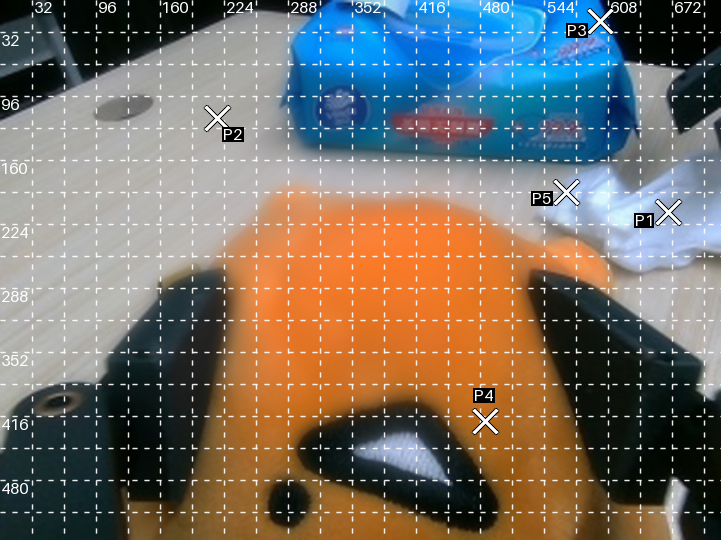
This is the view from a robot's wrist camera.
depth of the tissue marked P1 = 9.5 inches
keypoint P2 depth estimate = 14.8 inches
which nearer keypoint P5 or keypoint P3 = keypoint P5
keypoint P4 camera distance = 3.1 inches
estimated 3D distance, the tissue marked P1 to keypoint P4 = 8.4 inches
